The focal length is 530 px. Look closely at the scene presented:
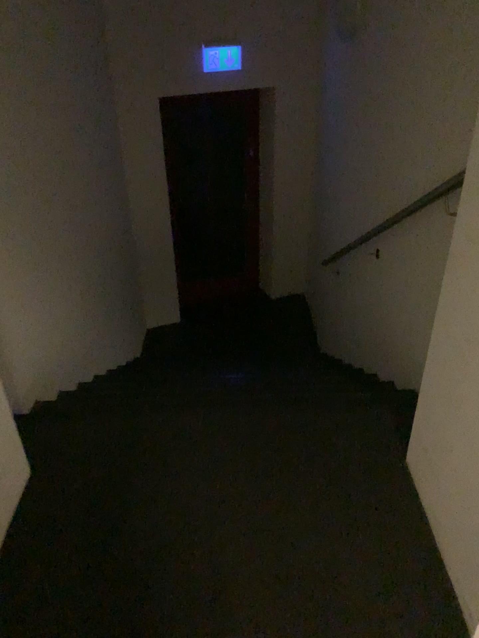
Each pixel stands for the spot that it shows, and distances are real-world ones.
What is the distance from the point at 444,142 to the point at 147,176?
307 cm

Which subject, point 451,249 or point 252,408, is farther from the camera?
point 252,408

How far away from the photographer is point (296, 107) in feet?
15.2

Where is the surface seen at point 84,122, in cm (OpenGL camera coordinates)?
(-93, 115, -320)

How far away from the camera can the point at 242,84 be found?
445 centimetres

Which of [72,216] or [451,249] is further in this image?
[72,216]

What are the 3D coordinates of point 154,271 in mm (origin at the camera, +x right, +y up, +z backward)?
(-791, 382, -4992)

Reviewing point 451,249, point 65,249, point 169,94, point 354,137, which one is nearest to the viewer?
point 451,249

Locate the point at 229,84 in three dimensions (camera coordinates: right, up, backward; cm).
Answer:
(-7, 189, -438)

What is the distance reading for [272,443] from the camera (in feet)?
6.01

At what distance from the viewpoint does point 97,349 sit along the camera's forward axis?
3.26 m

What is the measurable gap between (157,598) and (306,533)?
446 millimetres

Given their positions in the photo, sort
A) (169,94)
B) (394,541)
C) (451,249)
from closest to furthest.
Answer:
(451,249) → (394,541) → (169,94)

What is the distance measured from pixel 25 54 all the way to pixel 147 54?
194 cm

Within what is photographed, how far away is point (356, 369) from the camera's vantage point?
3156 mm

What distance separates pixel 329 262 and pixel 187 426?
2.49 m

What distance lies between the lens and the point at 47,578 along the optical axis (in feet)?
4.65

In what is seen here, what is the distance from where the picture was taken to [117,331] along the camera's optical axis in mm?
3895

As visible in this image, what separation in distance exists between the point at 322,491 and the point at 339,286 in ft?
7.53

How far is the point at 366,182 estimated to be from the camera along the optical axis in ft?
9.71

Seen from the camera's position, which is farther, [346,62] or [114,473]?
[346,62]

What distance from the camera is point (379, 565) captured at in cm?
143

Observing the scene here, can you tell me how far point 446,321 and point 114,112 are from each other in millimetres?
3495
